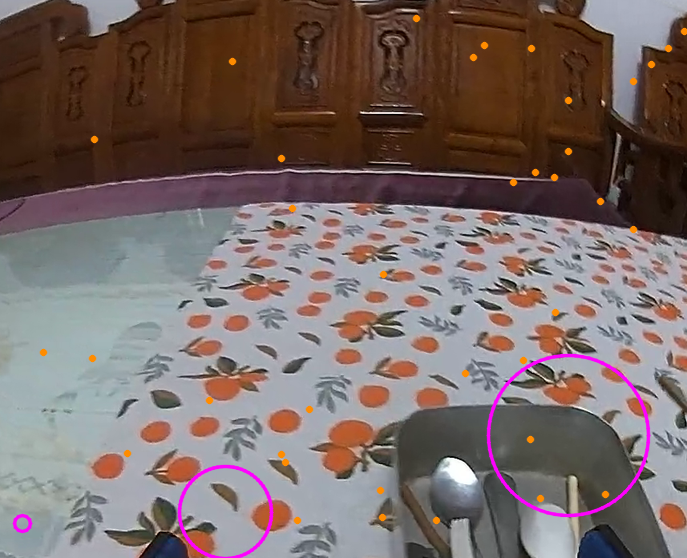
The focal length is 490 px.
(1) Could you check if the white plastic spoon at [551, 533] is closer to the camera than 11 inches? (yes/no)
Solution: Yes.
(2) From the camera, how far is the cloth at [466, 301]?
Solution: About 17.5 inches.
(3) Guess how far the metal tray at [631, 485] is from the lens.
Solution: About 7.8 inches.
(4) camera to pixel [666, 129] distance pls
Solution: About 46.0 inches.
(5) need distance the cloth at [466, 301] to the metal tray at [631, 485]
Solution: About 10.2 inches.
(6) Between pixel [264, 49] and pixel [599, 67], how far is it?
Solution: About 35.1 inches.
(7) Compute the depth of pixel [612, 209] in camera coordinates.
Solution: About 41.5 inches.
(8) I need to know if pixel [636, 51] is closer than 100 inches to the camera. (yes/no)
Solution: Yes.
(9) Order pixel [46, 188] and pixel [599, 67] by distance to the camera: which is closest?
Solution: Pixel [599, 67].
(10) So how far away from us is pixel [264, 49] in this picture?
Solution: About 48.2 inches.
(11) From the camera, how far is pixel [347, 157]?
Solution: About 50.0 inches.
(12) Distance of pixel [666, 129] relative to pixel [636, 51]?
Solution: About 9.7 inches.
